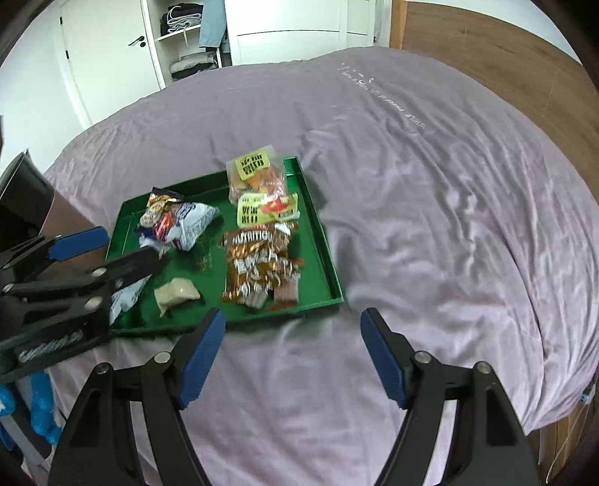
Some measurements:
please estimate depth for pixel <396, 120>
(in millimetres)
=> 396 mm
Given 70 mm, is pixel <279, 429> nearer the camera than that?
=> No
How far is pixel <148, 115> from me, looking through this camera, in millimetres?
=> 538 mm
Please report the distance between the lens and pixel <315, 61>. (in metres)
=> 0.754 m
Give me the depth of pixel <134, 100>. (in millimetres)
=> 1308 mm
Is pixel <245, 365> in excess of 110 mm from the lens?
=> Yes
